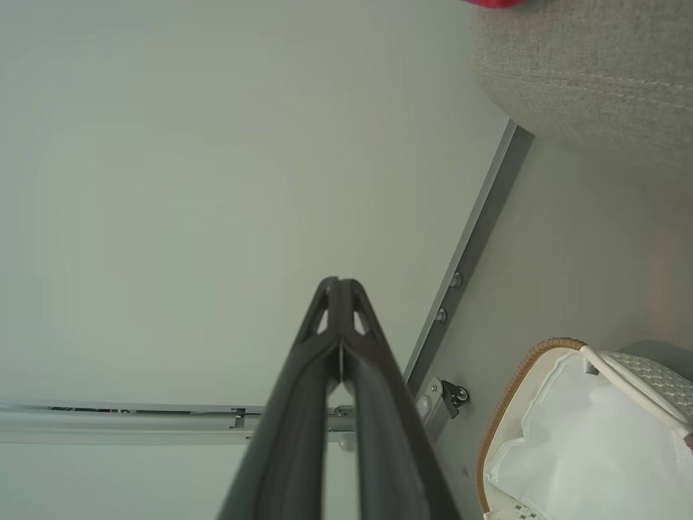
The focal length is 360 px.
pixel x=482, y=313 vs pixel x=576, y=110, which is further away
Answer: Pixel x=482, y=313.
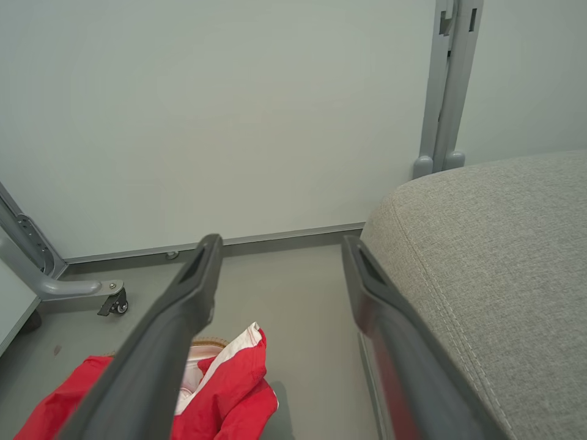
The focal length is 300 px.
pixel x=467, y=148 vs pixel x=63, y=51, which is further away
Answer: Pixel x=467, y=148.
